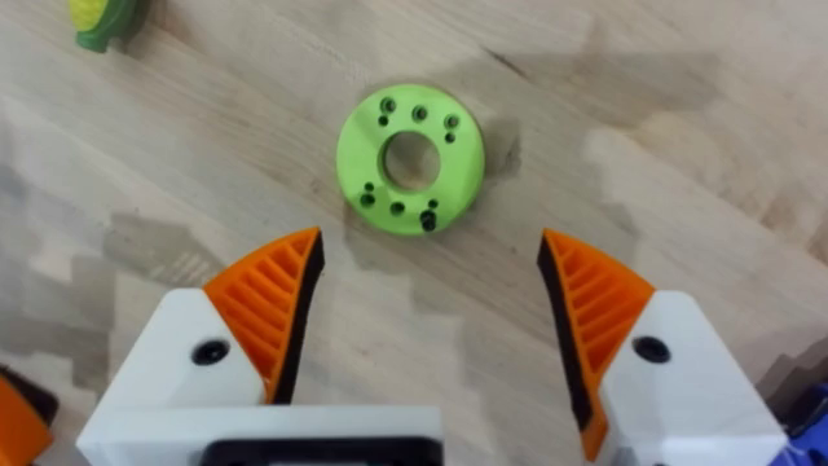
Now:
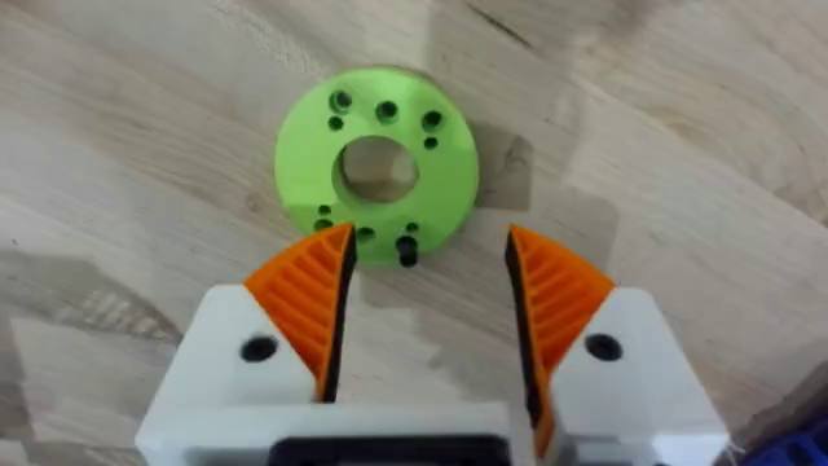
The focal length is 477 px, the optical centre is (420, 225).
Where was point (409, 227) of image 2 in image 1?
[430, 203]
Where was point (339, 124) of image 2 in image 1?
[385, 122]
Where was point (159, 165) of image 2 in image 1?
[248, 154]
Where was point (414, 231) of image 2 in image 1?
[434, 206]
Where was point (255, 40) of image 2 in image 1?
[331, 65]
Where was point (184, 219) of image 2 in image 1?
[261, 197]
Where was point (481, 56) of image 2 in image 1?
[492, 82]
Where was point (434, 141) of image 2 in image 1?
[452, 137]
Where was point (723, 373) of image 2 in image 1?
hidden
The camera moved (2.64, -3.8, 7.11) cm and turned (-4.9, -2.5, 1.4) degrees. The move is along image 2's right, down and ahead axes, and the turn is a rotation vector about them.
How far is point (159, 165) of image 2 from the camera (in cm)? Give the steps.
In image 1: (248, 154)
Lens distortion: small
With the camera's turn undone = (248, 154) rotated by (4.9, 2.5, -1.4) degrees = (266, 117)
Shift in x = 266 − 159 = 107 px
Pixels from centre = 266 − 420 = -154 px
Depth = (focal length × move right − pixels from centre × move ahead) / shift = (477 × 2.64 − (-154) × 7.11) / 107 = (1259.28 − (-1094.94)) / 107 = 2354.22 / 107 = 22.0 cm
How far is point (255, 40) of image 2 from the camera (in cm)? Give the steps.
In image 1: (331, 65)
Lens distortion: small
With the camera's turn undone = (331, 65) rotated by (4.9, 2.5, -1.4) degrees = (345, 22)
Shift in x = 345 − 255 = 90 px
Pixels from centre = 345 − 420 = -75 px
Depth = (focal length × move right − pixels from centre × move ahead) / shift = (477 × 2.64 − (-75) × 7.11) / 90 = (1259.28 − (-533.25)) / 90 = 1792.53 / 90 = 19.9 cm
